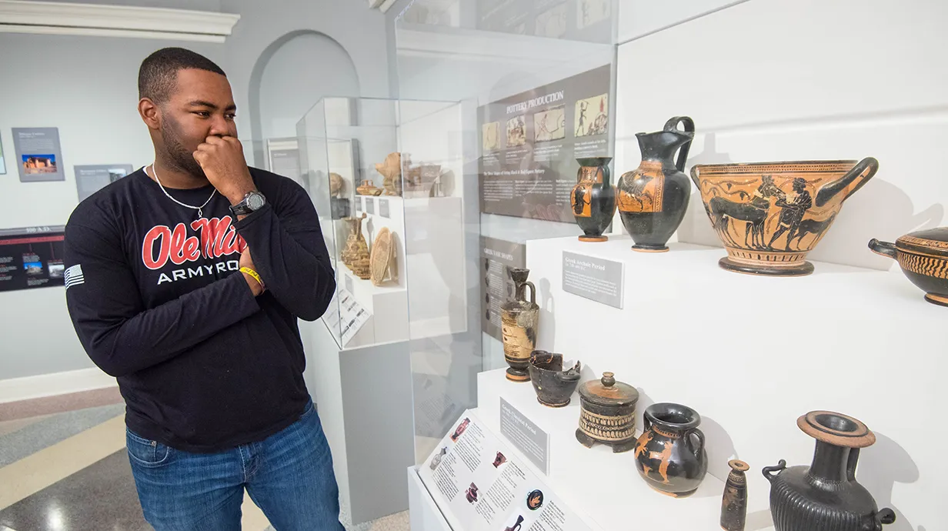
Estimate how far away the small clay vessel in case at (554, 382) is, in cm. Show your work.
Edges: (554, 352), (554, 407)
Physical span ≈ 13.7 cm
Span in pixels = 407 − 352 = 55 px
Focal length ≈ 490 px
Depth = focal length × physical span / span in pixels = 490 × 13.7 / 55 = 122.1 cm
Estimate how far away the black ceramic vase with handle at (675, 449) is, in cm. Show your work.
Edges: (674, 403), (674, 496)
Physical span ≈ 17.4 cm
Span in pixels = 496 − 403 = 93 px
Depth = focal length × physical span / span in pixels = 490 × 17.4 / 93 = 91.7 cm
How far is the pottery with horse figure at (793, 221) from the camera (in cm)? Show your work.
Edges: (690, 176), (878, 168)
Physical span ≈ 32.6 cm
Span in pixels = √((878 − 690)² + (176 − 168)²) = 188 px
Depth = focal length × physical span / span in pixels = 490 × 32.6 / 188 = 85.0 cm
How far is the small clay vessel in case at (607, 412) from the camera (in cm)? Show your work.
Edges: (612, 372), (612, 451)
Physical span ≈ 17.1 cm
Span in pixels = 451 − 372 = 79 px
Depth = focal length × physical span / span in pixels = 490 × 17.1 / 79 = 106.1 cm
